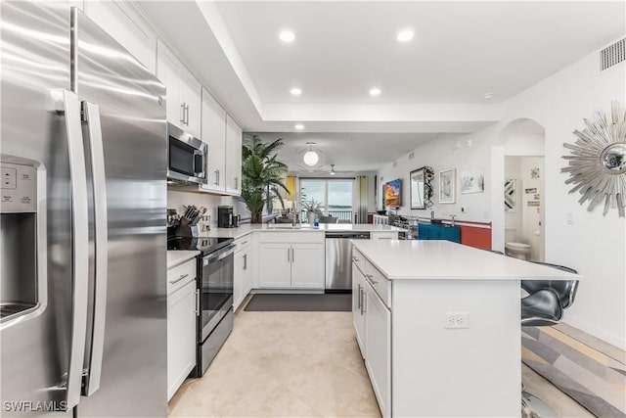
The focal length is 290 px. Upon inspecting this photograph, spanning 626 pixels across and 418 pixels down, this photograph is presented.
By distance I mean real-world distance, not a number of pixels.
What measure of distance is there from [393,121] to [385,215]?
526 centimetres

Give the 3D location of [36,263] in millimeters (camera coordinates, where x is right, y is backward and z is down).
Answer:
(-666, -690, 132)

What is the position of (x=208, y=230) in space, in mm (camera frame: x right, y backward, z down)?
(-1293, -3557, 267)

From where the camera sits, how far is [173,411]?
5.57 feet

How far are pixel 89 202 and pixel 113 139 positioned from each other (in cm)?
25

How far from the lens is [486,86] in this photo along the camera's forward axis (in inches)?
134

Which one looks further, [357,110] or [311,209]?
[311,209]

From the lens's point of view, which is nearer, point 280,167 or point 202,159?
point 202,159

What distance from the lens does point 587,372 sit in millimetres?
2090

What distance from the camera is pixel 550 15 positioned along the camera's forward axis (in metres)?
2.14

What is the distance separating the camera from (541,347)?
248cm

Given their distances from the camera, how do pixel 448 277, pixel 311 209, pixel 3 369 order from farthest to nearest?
1. pixel 311 209
2. pixel 448 277
3. pixel 3 369

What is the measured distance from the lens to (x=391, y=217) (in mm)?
7855

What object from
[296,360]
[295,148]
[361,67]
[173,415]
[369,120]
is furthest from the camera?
[295,148]

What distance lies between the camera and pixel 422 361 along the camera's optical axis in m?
1.42

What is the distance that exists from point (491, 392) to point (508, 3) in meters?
2.47

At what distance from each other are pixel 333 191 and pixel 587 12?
955 cm

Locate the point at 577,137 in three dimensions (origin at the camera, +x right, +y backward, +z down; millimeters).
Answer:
(2614, -2830, -705)

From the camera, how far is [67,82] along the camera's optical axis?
2.59ft

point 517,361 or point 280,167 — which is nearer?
point 517,361

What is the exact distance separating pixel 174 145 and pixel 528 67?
3.48 metres

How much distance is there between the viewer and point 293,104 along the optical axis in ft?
13.1

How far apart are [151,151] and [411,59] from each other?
259 centimetres
